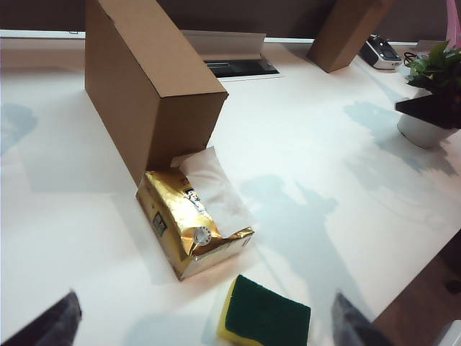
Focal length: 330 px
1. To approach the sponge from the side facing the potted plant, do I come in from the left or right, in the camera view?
right
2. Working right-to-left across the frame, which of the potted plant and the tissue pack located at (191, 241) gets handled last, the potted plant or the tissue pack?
the tissue pack
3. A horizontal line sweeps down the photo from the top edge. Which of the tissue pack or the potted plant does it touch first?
the potted plant
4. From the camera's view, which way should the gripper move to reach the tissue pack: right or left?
left
